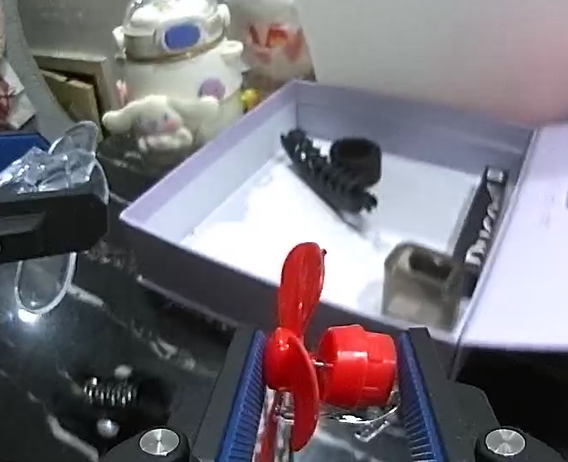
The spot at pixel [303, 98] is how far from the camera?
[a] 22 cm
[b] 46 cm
b

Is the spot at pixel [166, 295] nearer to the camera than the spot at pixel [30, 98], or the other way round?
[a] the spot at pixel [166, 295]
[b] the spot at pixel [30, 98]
a

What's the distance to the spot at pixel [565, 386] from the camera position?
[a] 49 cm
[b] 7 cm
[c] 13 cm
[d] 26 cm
d

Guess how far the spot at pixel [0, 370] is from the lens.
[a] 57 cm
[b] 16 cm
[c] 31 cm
c

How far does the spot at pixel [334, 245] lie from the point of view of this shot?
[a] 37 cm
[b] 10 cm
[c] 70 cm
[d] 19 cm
a

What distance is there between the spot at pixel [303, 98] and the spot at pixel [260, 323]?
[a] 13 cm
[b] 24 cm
b

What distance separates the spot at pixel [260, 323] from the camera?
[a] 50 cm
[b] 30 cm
b

